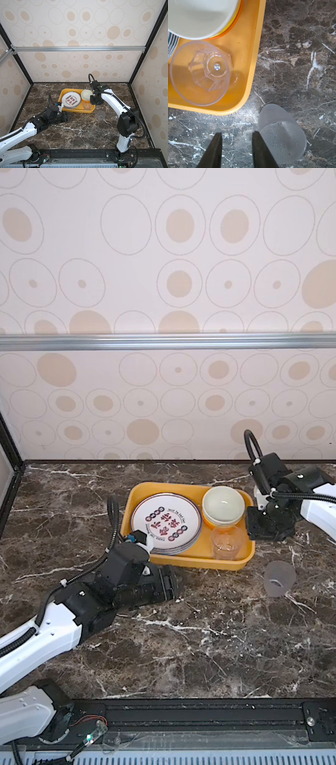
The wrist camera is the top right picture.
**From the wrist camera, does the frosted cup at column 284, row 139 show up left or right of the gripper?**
right

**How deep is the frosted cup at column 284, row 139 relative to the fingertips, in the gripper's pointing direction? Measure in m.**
0.048 m

